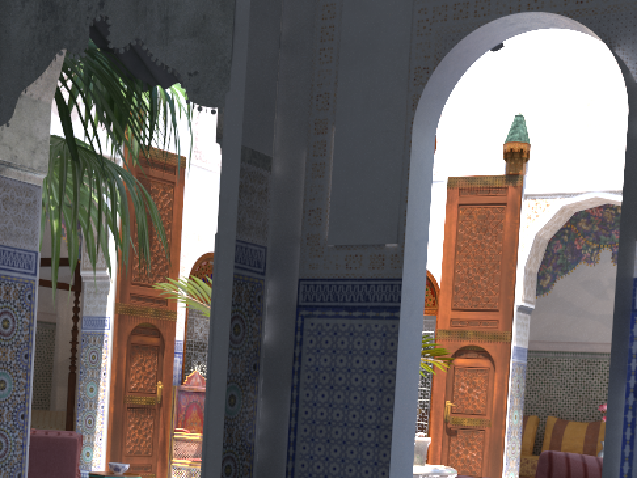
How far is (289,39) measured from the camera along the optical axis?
3990 mm

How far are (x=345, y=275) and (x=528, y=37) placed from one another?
17.6ft

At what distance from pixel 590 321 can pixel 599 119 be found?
8.91 ft

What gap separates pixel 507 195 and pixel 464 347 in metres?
1.14

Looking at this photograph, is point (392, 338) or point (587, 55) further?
point (587, 55)

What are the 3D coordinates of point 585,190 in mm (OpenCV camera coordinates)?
(1871, -328, 8197)

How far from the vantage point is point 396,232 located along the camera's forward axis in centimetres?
363

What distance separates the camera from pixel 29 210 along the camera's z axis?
4.46 metres

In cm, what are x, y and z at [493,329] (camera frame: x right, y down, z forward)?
(127, 65, 833)

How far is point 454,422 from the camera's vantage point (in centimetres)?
836

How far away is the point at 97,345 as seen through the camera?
8.11m

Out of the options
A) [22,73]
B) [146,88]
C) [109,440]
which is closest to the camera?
[22,73]

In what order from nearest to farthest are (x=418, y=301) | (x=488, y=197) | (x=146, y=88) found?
(x=418, y=301) < (x=146, y=88) < (x=488, y=197)

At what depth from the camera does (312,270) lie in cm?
378

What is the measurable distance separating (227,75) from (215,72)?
5cm

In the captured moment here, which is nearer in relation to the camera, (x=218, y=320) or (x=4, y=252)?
(x=218, y=320)

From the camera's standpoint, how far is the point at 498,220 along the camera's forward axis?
846cm

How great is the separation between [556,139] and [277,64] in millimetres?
4789

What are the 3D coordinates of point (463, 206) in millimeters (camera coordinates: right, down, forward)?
(1068, -229, 8611)

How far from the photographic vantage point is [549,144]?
8416 millimetres

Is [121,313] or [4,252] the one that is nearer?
[4,252]

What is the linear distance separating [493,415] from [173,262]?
8.48ft

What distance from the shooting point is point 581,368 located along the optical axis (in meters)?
10.4
